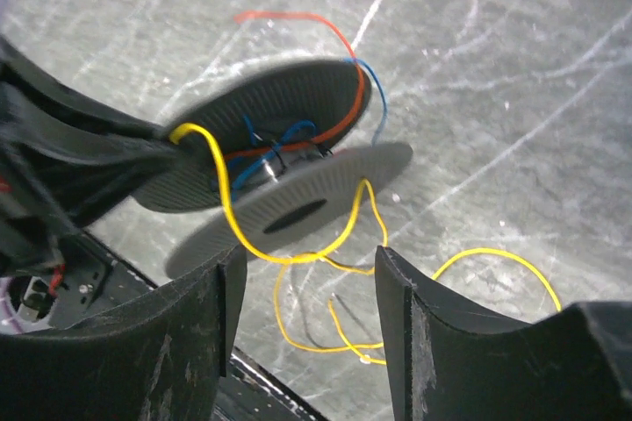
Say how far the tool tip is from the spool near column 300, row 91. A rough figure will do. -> ~0.13 m
